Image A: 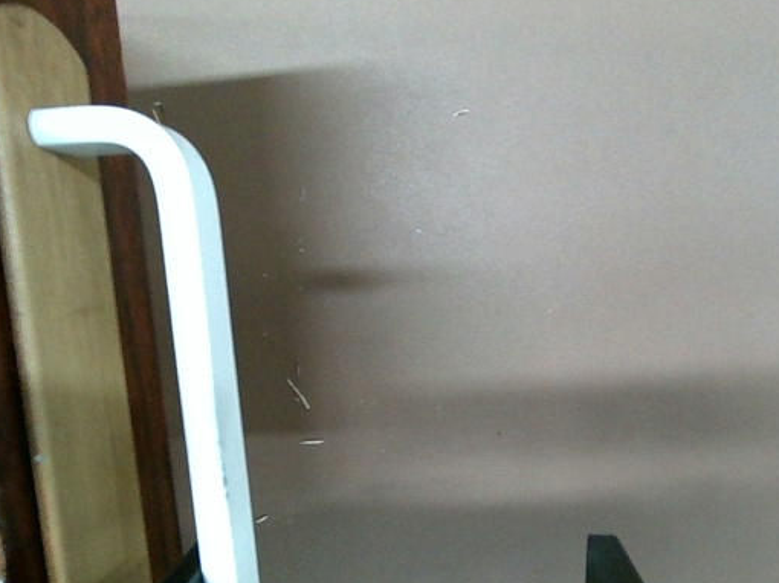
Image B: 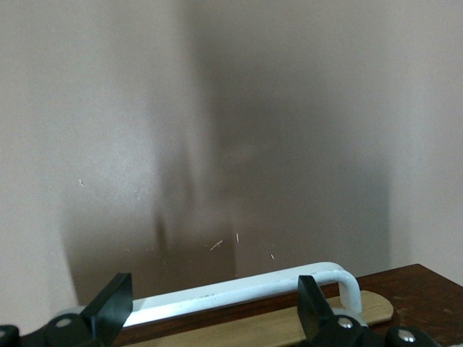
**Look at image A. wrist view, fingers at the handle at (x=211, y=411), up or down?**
Up, as the camera sees it.

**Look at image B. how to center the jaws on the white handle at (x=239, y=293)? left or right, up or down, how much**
0.013 m to the right and 0.003 m down.

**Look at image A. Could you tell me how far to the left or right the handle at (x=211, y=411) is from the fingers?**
My estimate is 0.038 m to the left.

